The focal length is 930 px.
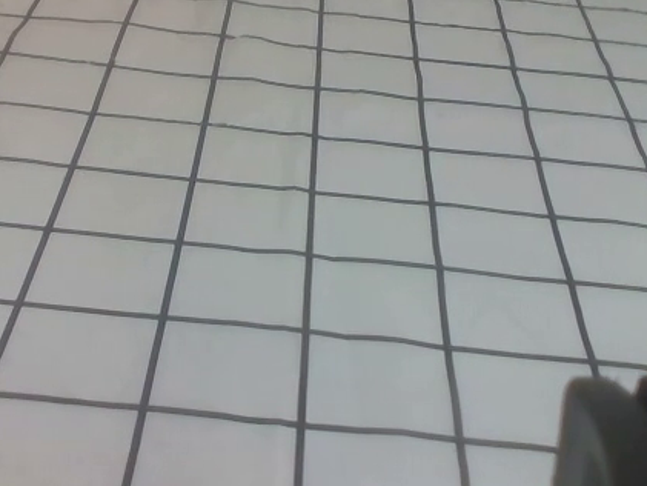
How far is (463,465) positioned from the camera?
10.70 inches

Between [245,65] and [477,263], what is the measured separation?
0.517 feet

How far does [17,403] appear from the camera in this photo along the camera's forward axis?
27.0cm

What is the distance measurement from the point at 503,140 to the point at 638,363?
12.9 centimetres

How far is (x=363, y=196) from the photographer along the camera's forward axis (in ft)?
1.20

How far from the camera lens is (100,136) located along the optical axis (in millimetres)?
378

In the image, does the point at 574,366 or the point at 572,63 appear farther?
the point at 572,63

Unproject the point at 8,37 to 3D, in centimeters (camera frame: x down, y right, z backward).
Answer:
(-9.5, -14.6, -42.9)

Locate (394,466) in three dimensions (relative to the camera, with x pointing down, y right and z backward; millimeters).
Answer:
(65, 20, -268)

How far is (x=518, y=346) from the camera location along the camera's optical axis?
0.31m

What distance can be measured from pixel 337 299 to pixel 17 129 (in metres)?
0.15

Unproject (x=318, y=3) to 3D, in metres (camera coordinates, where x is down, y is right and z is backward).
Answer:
(-0.124, -0.003, -0.487)

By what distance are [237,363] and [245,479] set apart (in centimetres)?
4.3

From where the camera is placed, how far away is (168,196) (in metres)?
0.35

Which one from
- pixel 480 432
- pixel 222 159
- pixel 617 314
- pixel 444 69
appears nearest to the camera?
pixel 480 432

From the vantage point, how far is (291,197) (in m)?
0.36

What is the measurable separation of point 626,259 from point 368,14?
20.0 cm

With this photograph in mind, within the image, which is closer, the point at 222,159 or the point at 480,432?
the point at 480,432

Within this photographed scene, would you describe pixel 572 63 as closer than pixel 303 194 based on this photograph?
No

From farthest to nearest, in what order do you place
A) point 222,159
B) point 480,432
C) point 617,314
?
point 222,159
point 617,314
point 480,432

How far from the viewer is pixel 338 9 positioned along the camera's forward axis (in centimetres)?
48.5

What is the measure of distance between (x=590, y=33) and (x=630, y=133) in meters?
0.09

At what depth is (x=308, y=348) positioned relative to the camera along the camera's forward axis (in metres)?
0.30
